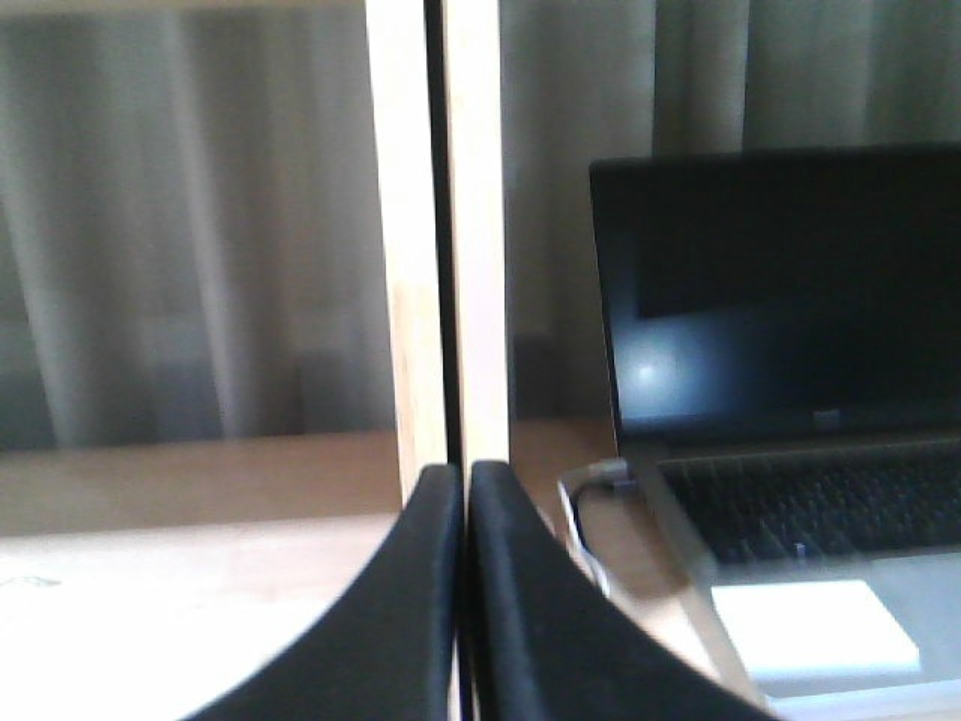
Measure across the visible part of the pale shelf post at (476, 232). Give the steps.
Real size: about 1.9 cm
Edges: (453, 233), (504, 232)
Size in the image = sqrt((504 - 453)^2 + (233 - 232)^2) = 51 px
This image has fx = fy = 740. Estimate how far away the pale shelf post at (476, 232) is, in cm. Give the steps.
Depth = focal length * real size / size in the image = 740 * 1.9 / 51 = 27.6 cm
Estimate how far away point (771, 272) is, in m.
0.546
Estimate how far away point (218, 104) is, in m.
0.605
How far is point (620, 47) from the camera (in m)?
0.614
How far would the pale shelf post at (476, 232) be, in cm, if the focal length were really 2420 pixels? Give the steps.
Depth = focal length * real size / size in the image = 2420 * 1.9 / 51 = 90.2 cm
